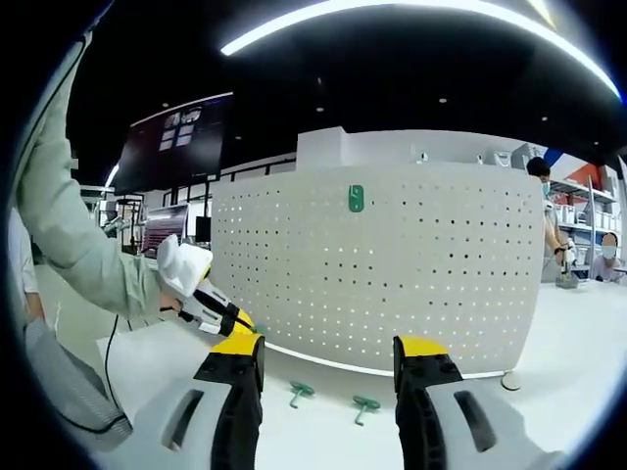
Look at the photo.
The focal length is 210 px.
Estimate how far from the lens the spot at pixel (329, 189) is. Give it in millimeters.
345 mm
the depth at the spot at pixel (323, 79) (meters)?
1.930 m
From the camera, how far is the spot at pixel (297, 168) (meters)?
2.995 m
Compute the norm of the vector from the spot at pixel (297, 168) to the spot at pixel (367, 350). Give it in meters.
3.000 m
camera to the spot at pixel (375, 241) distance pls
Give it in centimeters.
31.9 cm
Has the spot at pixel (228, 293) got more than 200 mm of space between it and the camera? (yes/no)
yes
